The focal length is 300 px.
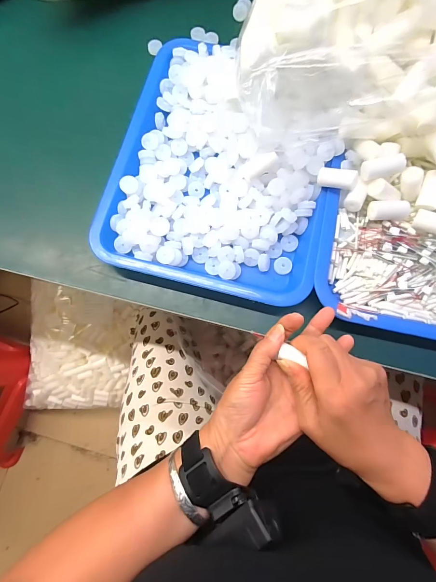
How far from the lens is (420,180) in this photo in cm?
32.3

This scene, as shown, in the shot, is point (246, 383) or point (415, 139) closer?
point (246, 383)

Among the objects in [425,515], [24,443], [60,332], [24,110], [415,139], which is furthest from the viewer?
[24,443]

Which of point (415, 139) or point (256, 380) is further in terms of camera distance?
point (415, 139)

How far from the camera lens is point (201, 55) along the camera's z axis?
0.40 m

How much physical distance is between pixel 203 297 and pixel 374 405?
8.07 inches

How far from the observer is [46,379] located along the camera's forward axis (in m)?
0.87

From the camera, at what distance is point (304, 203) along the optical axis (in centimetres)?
35.3

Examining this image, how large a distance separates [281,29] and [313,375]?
344 millimetres

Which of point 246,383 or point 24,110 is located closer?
point 246,383

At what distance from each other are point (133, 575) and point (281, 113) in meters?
0.46

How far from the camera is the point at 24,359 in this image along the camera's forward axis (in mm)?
941

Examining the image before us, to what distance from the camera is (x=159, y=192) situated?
0.38 meters

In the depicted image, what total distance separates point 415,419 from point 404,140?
0.41 m

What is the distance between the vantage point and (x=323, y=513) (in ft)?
0.96

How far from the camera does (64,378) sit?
86.6 cm

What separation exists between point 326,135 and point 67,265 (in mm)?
345

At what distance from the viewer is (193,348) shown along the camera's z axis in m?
0.59

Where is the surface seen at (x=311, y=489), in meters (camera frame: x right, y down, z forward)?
(0.096, 0.202, 0.307)

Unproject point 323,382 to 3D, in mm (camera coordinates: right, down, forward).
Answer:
(87, 75, 248)

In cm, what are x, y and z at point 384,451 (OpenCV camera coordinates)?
(13.7, 13.2, 24.8)

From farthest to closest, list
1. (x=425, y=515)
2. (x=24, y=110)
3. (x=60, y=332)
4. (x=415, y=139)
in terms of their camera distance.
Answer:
1. (x=60, y=332)
2. (x=24, y=110)
3. (x=415, y=139)
4. (x=425, y=515)

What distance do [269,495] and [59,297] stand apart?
30.04 inches
